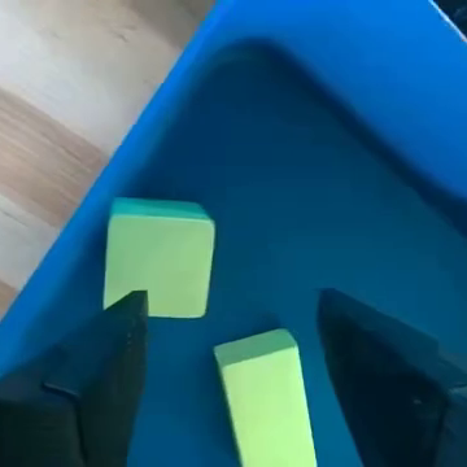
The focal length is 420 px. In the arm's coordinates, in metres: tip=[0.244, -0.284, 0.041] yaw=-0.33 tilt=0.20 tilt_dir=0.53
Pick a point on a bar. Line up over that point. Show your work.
Bar: at (265, 380)
Going straight down, the gripper lands at: (209, 259)
Offset right in the picture: about 0.018 m
Offset up in the picture: about -0.041 m
Picture right, in the arm's axes = (cos(yaw), sin(yaw)) = (cos(-0.33), sin(-0.33)) = (0.946, -0.324)
Picture up, in the arm's axes = (-sin(yaw), cos(yaw)) = (0.324, 0.946)
Move = offset right * picture right + offset up * picture up = 0.018 * (0.946, -0.324) + (-0.041) * (0.324, 0.946) = (0.004, -0.045) m
Target = tip + move = (0.244, -0.284) + (0.004, -0.045) = (0.248, -0.329) m
Length of the move = sqrt(0.004^2 + (-0.045)^2) = 0.045 m
Lined up before the move (within 0.02 m)? 0.045 >= 0.02, so no
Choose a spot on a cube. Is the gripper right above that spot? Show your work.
Cube: at (158, 256)
Going straight down, the gripper lands at: (209, 259)
Offset right in the picture: about -0.019 m
Offset up in the picture: about 0.010 m
Picture right, in the arm's axes = (cos(yaw), sin(yaw)) = (cos(-0.33), sin(-0.33)) = (0.946, -0.324)
Picture up, in the arm's axes = (-sin(yaw), cos(yaw)) = (0.324, 0.946)
Move = offset right * picture right + offset up * picture up = -0.019 * (0.946, -0.324) + 0.010 * (0.324, 0.946) = (-0.015, 0.016) m
Target = tip + move = (0.244, -0.284) + (-0.015, 0.016) = (0.229, -0.268) m
Length of the move = sqrt((-0.015)^2 + 0.016^2) = 0.022 m
Lined up (within 0.02 m)? 0.022 >= 0.02, so no
